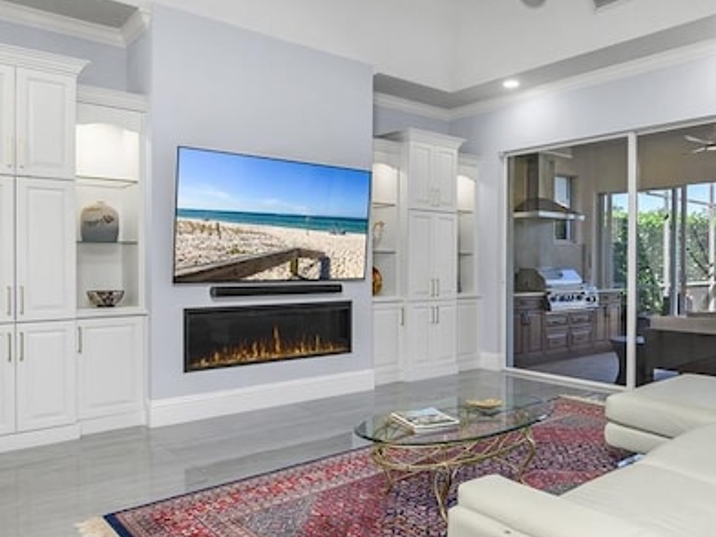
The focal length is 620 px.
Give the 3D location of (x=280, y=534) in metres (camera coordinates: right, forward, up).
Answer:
(-0.33, 2.80, -1.18)

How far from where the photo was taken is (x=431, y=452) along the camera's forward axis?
3.51 m

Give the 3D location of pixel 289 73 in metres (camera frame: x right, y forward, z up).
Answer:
(-0.57, 5.35, 1.67)

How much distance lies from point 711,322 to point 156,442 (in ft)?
14.8

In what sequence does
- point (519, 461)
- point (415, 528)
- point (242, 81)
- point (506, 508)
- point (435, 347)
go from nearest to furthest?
point (506, 508), point (415, 528), point (519, 461), point (242, 81), point (435, 347)

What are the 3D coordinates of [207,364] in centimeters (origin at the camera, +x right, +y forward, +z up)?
(-117, 502, -75)

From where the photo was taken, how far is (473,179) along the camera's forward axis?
23.1 feet

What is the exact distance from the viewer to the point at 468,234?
7146mm

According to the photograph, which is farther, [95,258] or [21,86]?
[95,258]

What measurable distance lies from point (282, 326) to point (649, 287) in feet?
11.0

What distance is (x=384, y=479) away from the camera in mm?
3418

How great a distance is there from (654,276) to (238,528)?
4.29 m

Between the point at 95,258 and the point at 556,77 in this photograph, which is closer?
the point at 95,258

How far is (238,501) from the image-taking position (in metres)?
3.20

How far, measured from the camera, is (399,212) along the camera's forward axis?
6356 mm

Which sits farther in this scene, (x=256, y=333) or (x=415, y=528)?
(x=256, y=333)

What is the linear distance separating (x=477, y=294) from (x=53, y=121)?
4.52 metres

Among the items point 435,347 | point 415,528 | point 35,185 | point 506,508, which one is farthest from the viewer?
point 435,347

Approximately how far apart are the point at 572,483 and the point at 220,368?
2.90 meters

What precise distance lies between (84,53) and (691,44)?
16.3 ft

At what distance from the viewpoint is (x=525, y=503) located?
1.61 meters

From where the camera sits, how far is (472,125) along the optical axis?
7.10 m

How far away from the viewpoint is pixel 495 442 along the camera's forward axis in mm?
3768
